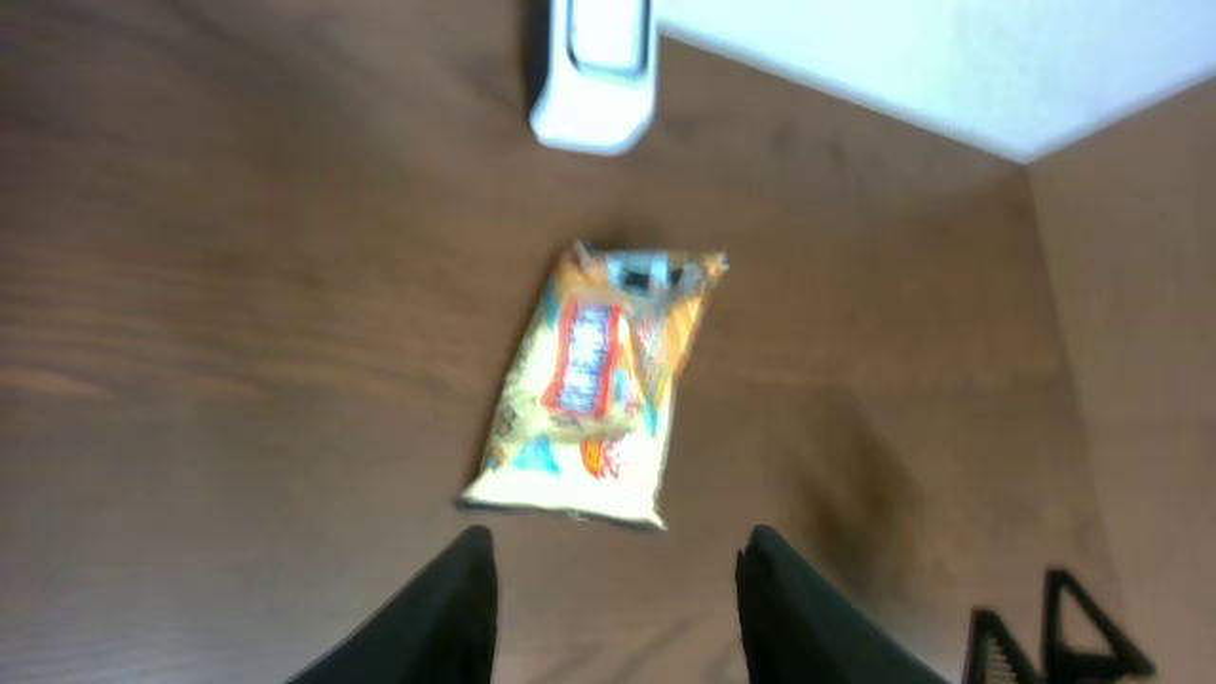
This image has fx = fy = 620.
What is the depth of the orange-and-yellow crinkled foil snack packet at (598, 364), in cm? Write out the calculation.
True size ≈ 19.2 cm
Opposite edges: (563, 512), (626, 252)
Size in the image = sqrt((626 - 563)^2 + (512 - 252)^2) = 268 px
Distance = focal length * true size / size in the image = 620 * 19.2 / 268 = 44.4 cm
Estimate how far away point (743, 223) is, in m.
0.599
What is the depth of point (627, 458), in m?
0.430
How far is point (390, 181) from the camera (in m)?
0.424
